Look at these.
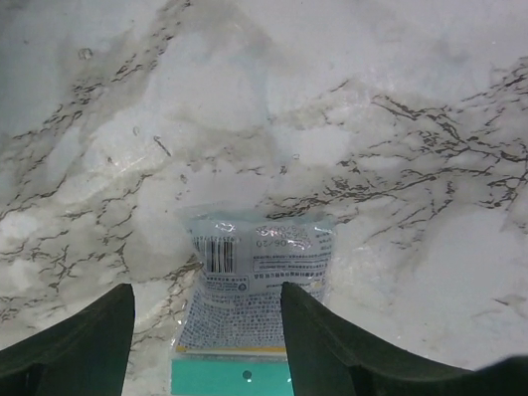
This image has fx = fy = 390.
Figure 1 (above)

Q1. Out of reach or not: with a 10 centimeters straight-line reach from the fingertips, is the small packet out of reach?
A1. Nope.

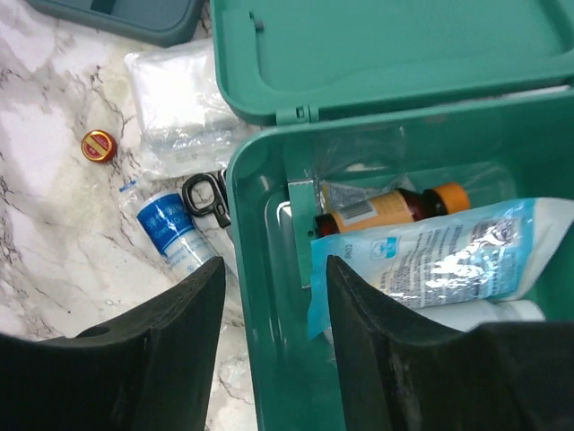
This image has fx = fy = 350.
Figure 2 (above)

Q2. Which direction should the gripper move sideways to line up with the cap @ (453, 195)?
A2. Right.

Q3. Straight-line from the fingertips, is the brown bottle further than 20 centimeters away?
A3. Nope.

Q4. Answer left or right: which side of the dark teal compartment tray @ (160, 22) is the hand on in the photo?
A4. Right.

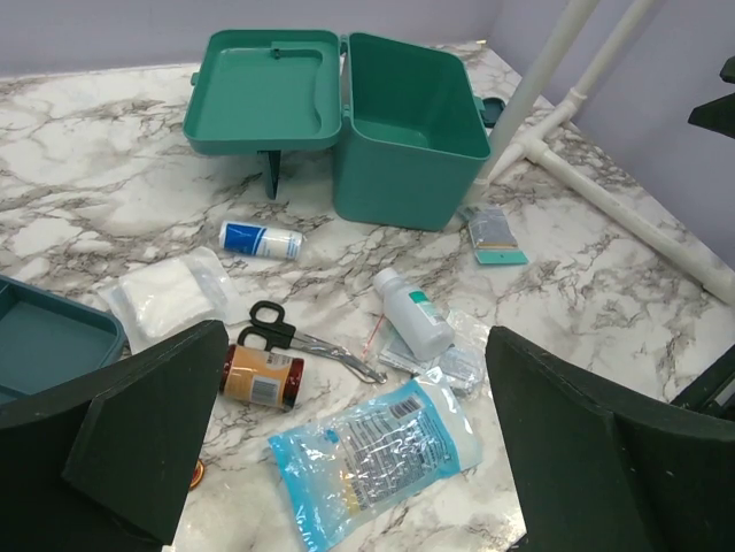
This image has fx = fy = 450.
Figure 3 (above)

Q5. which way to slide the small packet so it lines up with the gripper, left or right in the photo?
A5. Right.

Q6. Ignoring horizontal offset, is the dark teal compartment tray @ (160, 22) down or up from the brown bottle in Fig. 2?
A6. Up.

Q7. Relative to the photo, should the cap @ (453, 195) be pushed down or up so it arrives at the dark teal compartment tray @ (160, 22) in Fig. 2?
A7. Up.

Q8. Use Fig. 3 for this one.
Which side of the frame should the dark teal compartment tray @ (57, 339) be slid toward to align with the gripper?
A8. Right.

